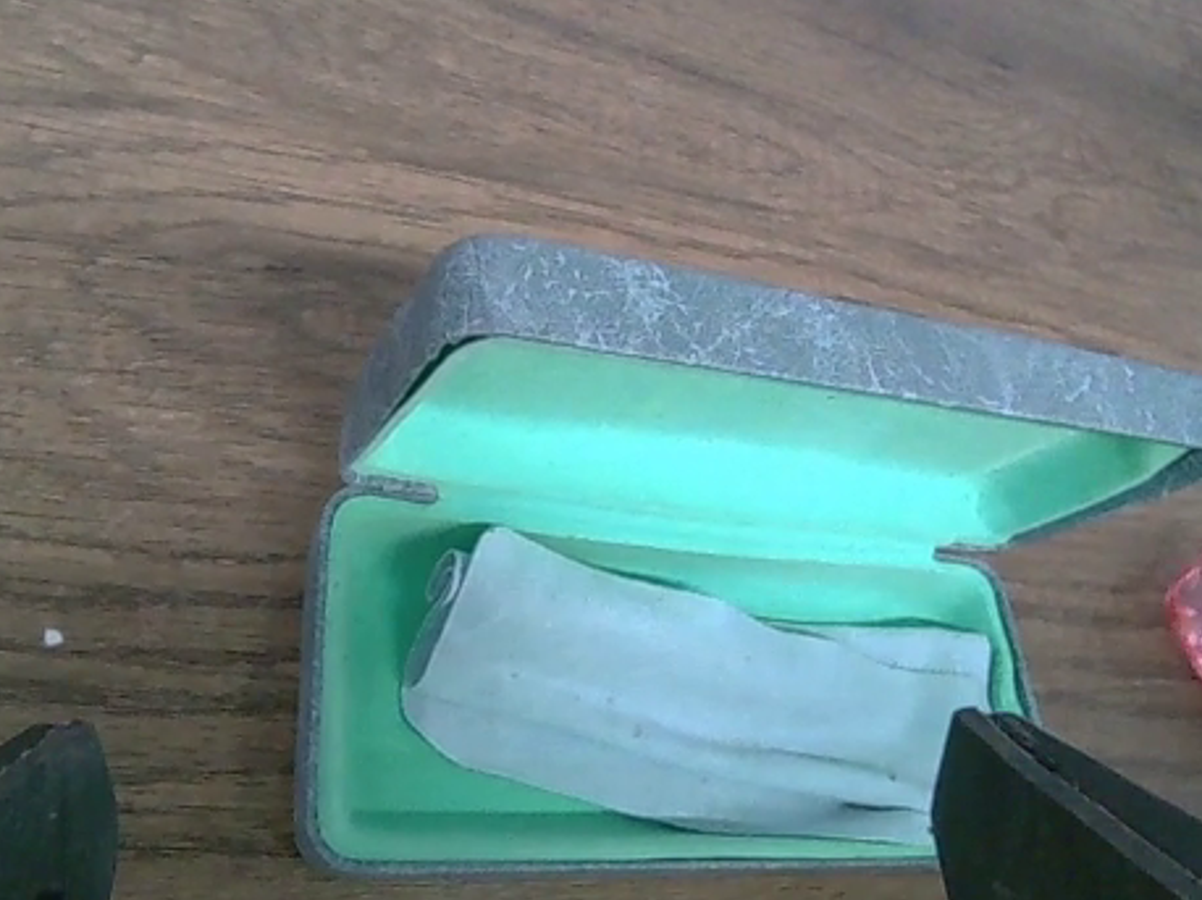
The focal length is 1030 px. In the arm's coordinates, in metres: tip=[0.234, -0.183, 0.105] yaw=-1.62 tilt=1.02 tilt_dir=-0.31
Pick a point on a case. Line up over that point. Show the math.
Case: pixel (809, 460)
Going straight down, the gripper lands at: (326, 872)
Offset right in the picture ≈ 0.094 m
Offset up in the picture ≈ 0.083 m
Picture right, in the arm's axes = (cos(yaw), sin(yaw)) = (cos(-1.62), sin(-1.62)) = (-0.049, -0.999)
Picture up, in the arm's axes = (-sin(yaw), cos(yaw)) = (0.999, -0.049)
Move = offset right * picture right + offset up * picture up = 0.094 * (-0.049, -0.999) + 0.083 * (0.999, -0.049) = (0.078, -0.098) m
Target = tip + move = (0.234, -0.183) + (0.078, -0.098) = (0.312, -0.281) m
Distance to move = sqrt(0.078^2 + (-0.098)^2) = 0.125 m
Lined up before moving (within 0.02 m)? 0.125 >= 0.02, so no
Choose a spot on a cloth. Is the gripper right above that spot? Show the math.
Cloth: pixel (570, 678)
Going straight down, the gripper lands at: (326, 872)
Offset right in the picture ≈ 0.045 m
Offset up in the picture ≈ 0.036 m
Picture right, in the arm's axes = (cos(yaw), sin(yaw)) = (cos(-1.62), sin(-1.62)) = (-0.049, -0.999)
Picture up, in the arm's axes = (-sin(yaw), cos(yaw)) = (0.999, -0.049)
Move = offset right * picture right + offset up * picture up = 0.045 * (-0.049, -0.999) + 0.036 * (0.999, -0.049) = (0.034, -0.047) m
Target = tip + move = (0.234, -0.183) + (0.034, -0.047) = (0.268, -0.230) m
Distance to move = sqrt(0.034^2 + (-0.047)^2) = 0.058 m
Lined up (within 0.02 m)? 0.058 >= 0.02, so no
